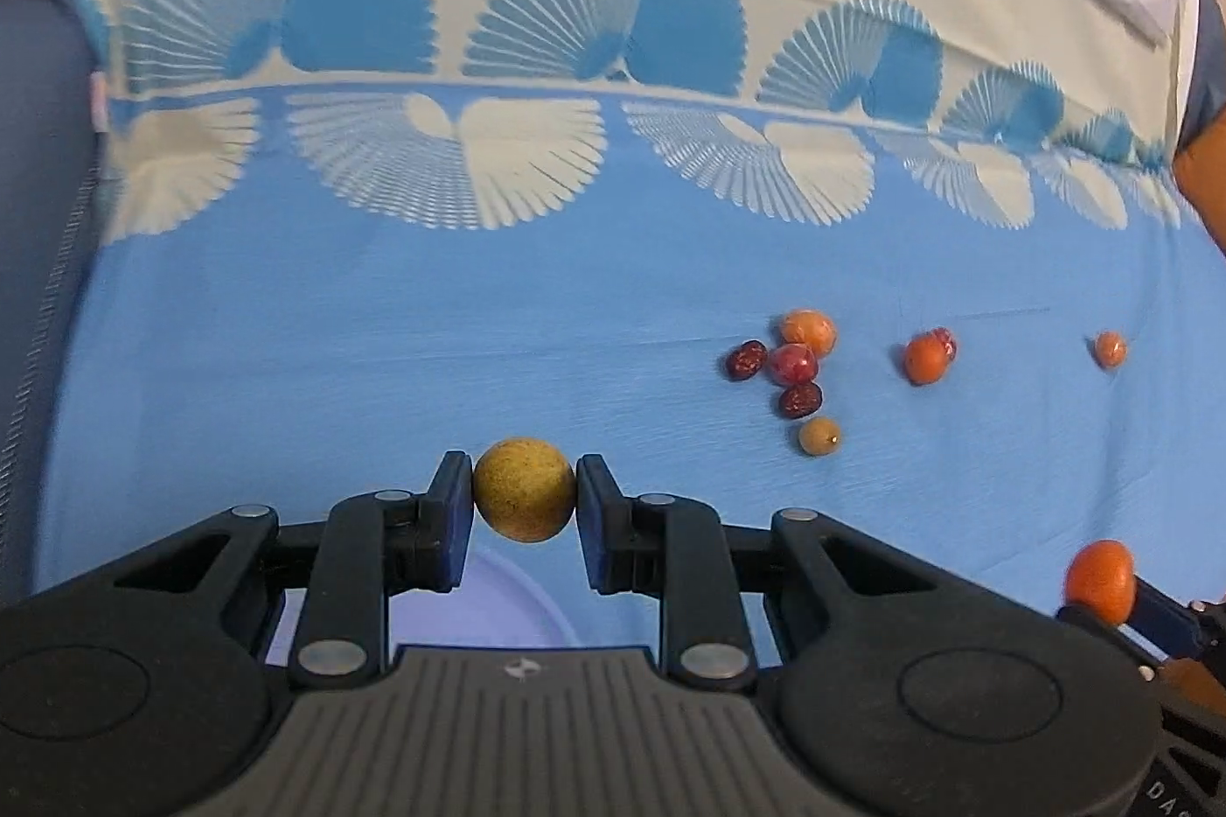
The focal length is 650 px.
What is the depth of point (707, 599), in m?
0.073
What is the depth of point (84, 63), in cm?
39.9
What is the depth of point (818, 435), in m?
0.381
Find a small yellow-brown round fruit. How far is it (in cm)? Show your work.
Location: (525, 482)
Opposite edges: (524, 437), (524, 542)
Apparent size = 542 - 437 = 105 px
Actual size ~ 2.3 cm
Depth = focal length * actual size / apparent size = 650 * 2.3 / 105 = 14.2 cm
